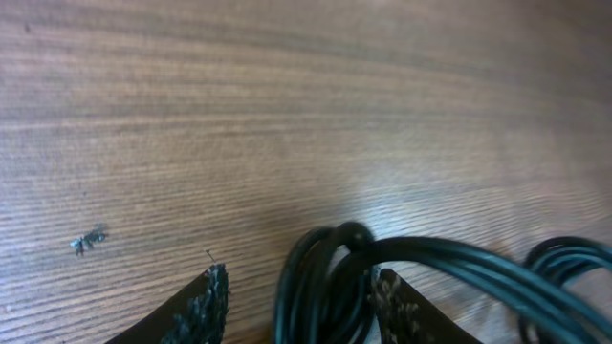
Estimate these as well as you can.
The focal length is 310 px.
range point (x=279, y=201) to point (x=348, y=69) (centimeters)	10.4
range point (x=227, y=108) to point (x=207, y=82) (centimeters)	1.6
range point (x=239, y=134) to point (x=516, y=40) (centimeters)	34.4
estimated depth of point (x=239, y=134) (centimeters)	15.8
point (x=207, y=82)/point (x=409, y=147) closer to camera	point (x=207, y=82)
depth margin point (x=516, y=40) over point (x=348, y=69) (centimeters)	13.1
